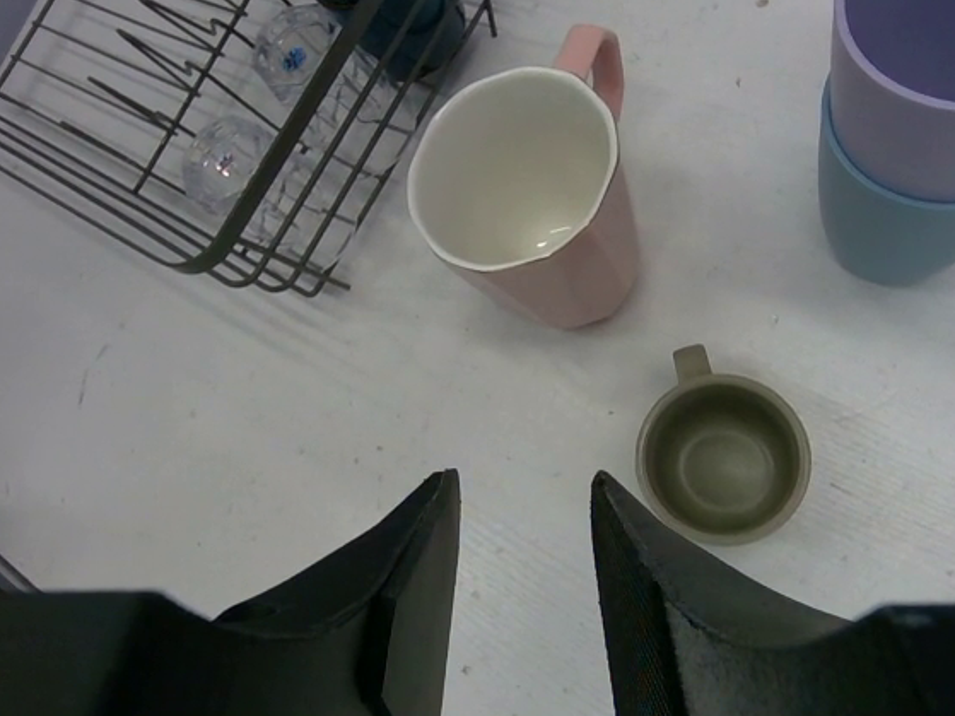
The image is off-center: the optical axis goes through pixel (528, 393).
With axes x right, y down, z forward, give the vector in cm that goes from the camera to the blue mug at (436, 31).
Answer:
[-4.7, -18.8, 34.6]
